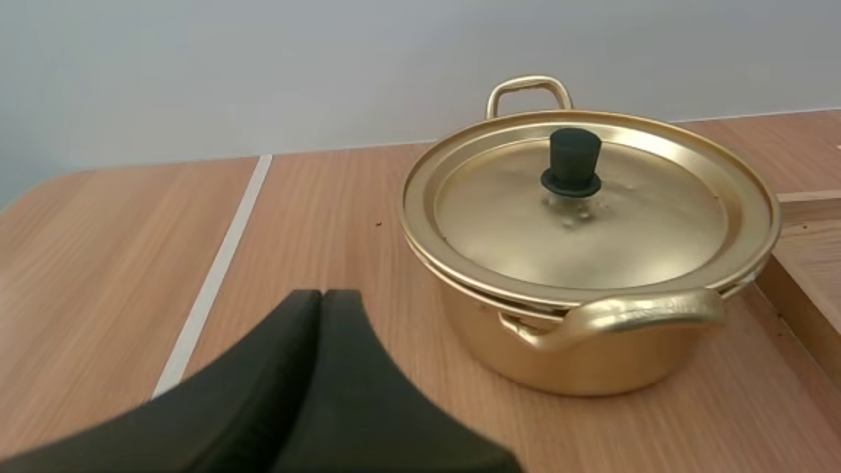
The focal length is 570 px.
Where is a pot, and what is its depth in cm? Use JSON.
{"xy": [594, 290], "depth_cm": 21.5}
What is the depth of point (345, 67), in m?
0.461
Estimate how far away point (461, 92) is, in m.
0.468
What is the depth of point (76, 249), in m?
0.412
